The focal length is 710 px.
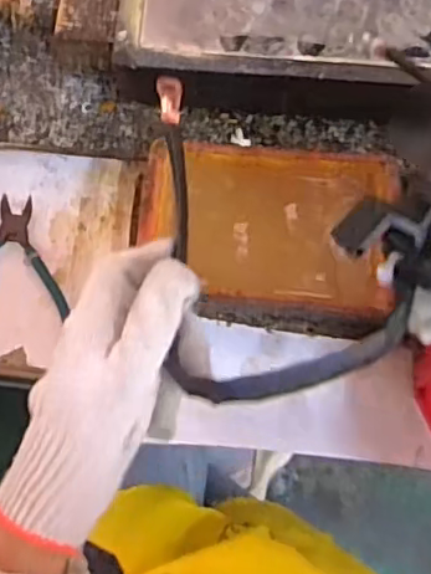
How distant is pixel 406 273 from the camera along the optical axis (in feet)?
1.20

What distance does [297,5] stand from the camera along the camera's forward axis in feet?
1.95

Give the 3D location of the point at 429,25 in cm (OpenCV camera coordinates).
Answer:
(18.0, -22.2, 58.9)

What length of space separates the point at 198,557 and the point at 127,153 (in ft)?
1.09

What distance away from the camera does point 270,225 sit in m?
0.59

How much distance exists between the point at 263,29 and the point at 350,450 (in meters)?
0.35

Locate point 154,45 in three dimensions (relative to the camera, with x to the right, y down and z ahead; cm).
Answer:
(-5.1, -20.5, 57.5)

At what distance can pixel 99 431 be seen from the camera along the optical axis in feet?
1.09

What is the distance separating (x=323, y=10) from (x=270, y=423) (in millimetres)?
346

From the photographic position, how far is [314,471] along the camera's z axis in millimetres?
1417

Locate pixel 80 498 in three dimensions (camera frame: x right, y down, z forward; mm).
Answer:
(-63, 94, 339)

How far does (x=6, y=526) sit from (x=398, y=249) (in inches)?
9.00

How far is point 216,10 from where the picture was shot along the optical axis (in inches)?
23.24

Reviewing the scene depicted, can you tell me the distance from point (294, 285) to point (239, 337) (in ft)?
0.21

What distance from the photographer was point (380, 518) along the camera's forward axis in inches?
57.03

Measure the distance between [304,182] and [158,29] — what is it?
18.0 centimetres

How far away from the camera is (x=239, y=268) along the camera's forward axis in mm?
596

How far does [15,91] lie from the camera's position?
65.3 centimetres
